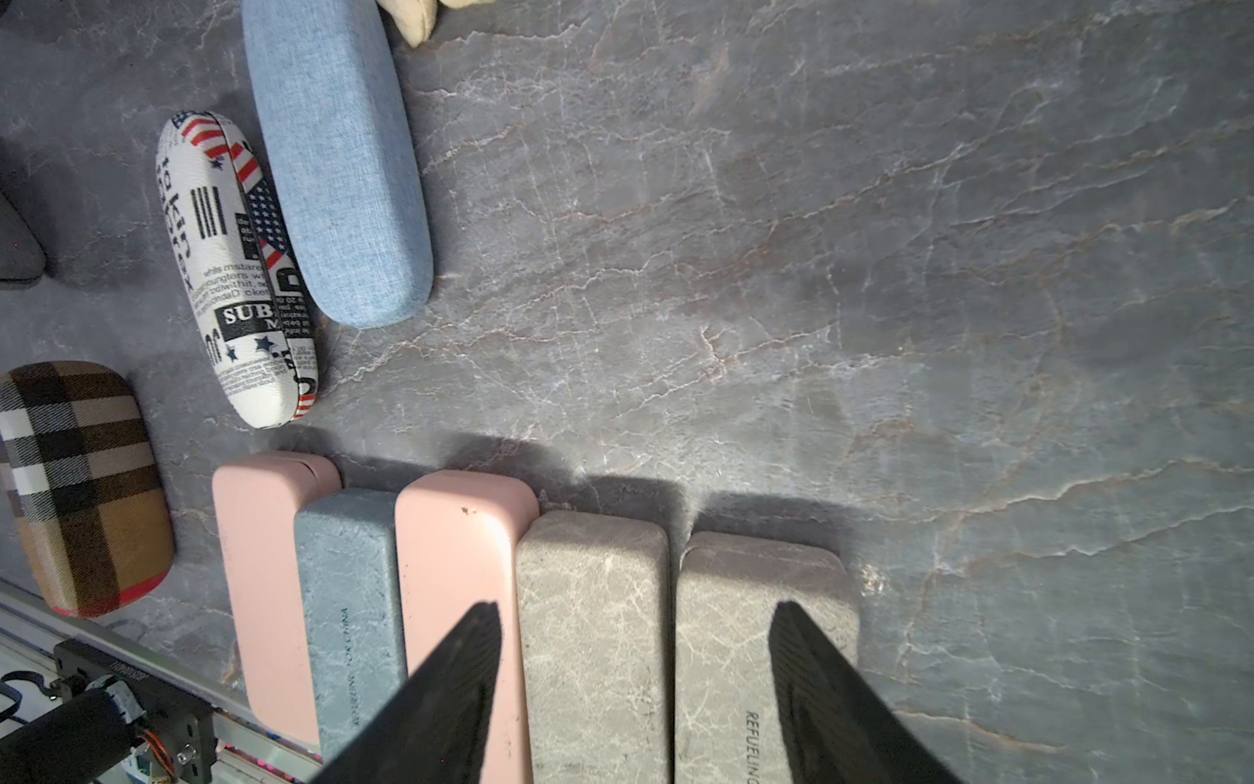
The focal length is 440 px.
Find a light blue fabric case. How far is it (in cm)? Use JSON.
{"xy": [319, 55], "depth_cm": 18.4}
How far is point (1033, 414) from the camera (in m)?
0.156
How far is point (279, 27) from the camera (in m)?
0.185
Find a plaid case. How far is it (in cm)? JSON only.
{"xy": [106, 472], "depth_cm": 28.9}
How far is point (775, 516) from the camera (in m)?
0.189
